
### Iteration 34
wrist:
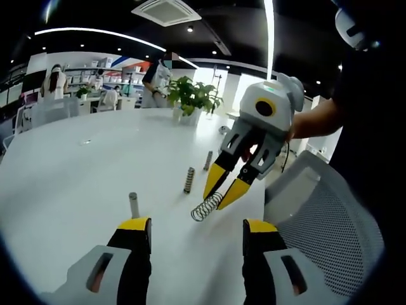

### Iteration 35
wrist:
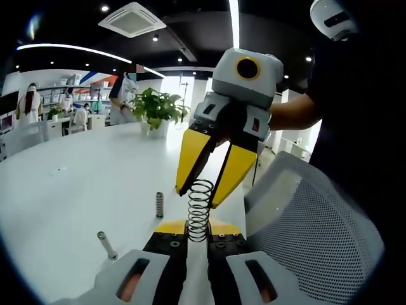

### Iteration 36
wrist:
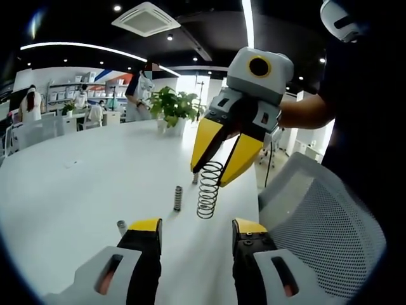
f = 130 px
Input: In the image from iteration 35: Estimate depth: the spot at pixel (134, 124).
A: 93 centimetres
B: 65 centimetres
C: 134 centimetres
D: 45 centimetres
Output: C
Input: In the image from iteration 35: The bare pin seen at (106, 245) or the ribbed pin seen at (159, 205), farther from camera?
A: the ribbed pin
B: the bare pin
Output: A
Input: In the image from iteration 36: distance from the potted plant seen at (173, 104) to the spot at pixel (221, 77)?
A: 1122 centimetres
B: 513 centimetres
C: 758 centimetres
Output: B
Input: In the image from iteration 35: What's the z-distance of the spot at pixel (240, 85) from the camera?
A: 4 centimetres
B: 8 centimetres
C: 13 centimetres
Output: C
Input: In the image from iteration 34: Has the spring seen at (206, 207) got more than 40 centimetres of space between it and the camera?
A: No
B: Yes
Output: A
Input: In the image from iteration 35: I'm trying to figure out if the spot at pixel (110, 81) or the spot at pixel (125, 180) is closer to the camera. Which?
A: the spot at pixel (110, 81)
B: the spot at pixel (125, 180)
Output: B
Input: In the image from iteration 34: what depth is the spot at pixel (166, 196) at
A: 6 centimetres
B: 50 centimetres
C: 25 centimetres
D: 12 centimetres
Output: C
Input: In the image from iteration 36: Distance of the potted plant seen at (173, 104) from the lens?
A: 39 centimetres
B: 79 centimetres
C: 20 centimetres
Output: B
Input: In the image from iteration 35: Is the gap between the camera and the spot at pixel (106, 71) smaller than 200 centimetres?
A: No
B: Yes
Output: A
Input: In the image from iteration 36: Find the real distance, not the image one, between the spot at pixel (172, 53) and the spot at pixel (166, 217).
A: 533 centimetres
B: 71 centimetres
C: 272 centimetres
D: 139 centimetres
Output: A
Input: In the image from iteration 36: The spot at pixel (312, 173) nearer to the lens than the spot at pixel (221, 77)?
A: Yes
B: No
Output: A
